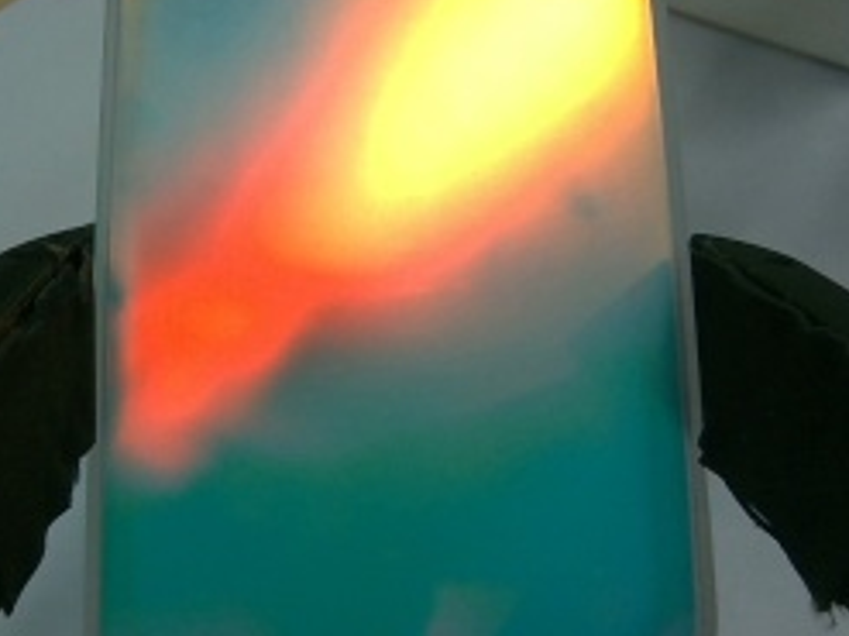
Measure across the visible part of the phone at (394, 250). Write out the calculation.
Real span ≈ 6.3 cm
Opposite edges: (101, 250), (675, 250)
Apparent span = 675 - 101 = 574 px
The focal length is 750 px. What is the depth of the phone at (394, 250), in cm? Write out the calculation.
Distance = focal length * real span / apparent span = 750 * 6.3 / 574 = 8.2 cm
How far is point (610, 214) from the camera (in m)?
0.083
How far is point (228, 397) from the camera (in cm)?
7.8
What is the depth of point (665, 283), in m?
0.082
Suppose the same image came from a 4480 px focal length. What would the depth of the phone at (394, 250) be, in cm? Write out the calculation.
Distance = focal length * real span / apparent span = 4480 * 6.3 / 574 = 49.2 cm
